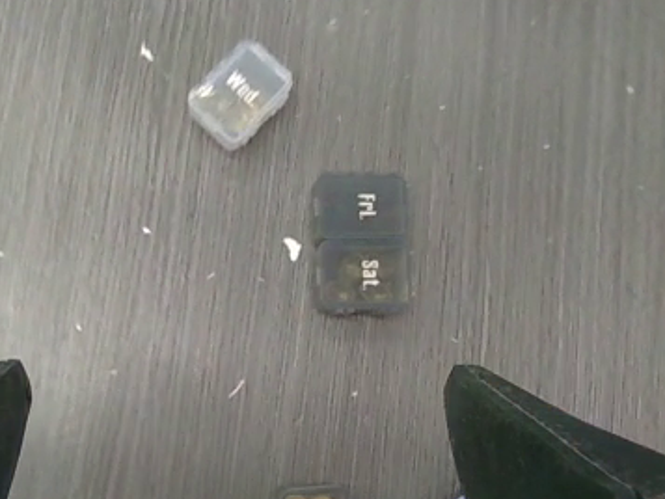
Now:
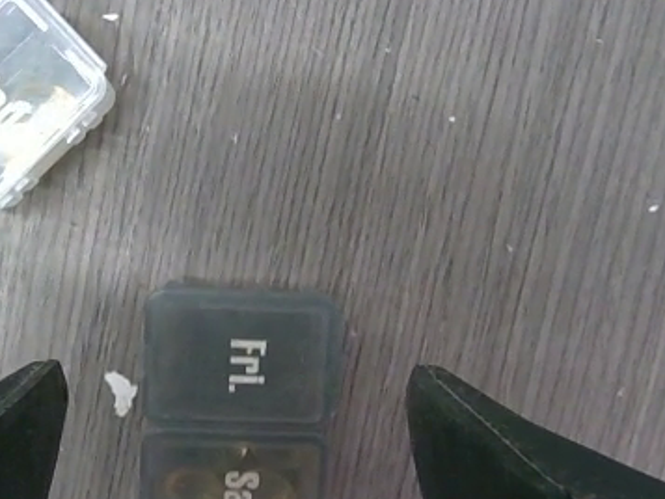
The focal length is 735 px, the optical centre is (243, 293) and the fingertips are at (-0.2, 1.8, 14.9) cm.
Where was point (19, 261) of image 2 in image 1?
[238, 182]
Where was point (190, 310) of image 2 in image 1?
[335, 181]
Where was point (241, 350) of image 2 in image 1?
[363, 199]
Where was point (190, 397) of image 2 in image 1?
[340, 224]
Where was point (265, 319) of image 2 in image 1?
[372, 183]
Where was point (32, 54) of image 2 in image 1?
[260, 70]
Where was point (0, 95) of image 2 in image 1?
[246, 88]
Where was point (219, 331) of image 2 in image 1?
[352, 190]
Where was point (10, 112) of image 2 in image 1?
[250, 95]
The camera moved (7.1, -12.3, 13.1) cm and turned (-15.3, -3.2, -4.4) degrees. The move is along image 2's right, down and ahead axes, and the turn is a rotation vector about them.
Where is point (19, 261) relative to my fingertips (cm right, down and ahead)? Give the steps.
Match in image 1: (238, 182)
Lens distortion: small
Without the rotation = (238, 182) rotated by (15.3, 3.2, 4.4) degrees = (298, -31)
Parallax in y = -31 − 261 = -292 px
Pixels from centre = -31 − 293 = -324 px
Depth = (focal length × move down − pixels from centre × move ahead) ÷ parallax = (735 × (-12.3) − (-324) × 13.1) ÷ (-292) = (-9040.5 − (-4244.4)) ÷ (-292) = -4796.1 ÷ (-292) = 16.4 cm
Right of the camera = (x − centre x) × depth ÷ focal length = (19 − 243) × 16.4 ÷ 735 = -5.0 cm
Down from the camera = (y − centre y) × depth ÷ focal length = (261 − 293) × 16.4 ÷ 735 = -0.7 cm
From the fingertips = (right, down, depth) − fingertips = (-5.0, -0.7, 16.4) − (-0.2, 1.8, 14.9) = (-4.8, -2.5, 1.5) cm
Between the fingers? no
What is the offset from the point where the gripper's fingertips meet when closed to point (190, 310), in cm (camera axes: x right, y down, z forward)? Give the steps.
Match in image 1: (335, 181)
Lens distortion: small
Without the rotation = (335, 181) rotated by (15.3, 3.2, 4.4) degrees = (404, -26)
Parallax in y = -26 − 310 = -336 px
Pixels from centre = -26 − 293 = -319 px
Depth = (focal length × move down − pixels from centre × move ahead) ÷ parallax = (735 × (-12.3) − (-319) × 13.1) ÷ (-336) = (-9040.5 − (-4178.9)) ÷ (-336) = -4861.6 ÷ (-336) = 14.5 cm
Right of the camera = (x − centre x) × depth ÷ focal length = (190 − 243) × 14.5 ÷ 735 = -1.0 cm
Down from the camera = (y − centre y) × depth ÷ focal length = (310 − 293) × 14.5 ÷ 735 = 0.3 cm
From the fingertips = (right, down, depth) − fingertips = (-1.0, 0.3, 14.5) − (-0.2, 1.8, 14.9) = (-0.8, -1.5, -0.4) cm
Between the fingers? maybe
